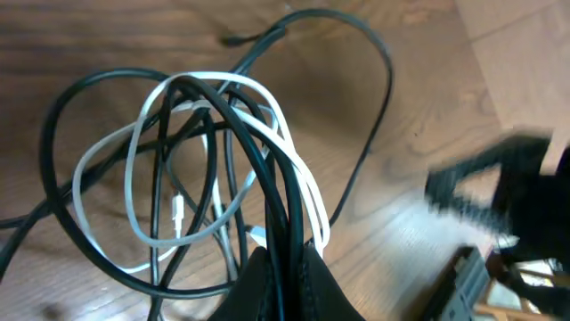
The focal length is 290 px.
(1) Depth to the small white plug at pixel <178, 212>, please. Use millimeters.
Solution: It's roughly 227 mm from the lens.
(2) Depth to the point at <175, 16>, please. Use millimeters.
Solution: It's roughly 261 mm from the lens.
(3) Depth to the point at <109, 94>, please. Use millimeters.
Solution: It's roughly 218 mm from the lens.
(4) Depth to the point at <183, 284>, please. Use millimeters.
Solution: It's roughly 225 mm from the lens.
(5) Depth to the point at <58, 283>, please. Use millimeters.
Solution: It's roughly 182 mm from the lens.
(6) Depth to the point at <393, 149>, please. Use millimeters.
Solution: It's roughly 420 mm from the lens.
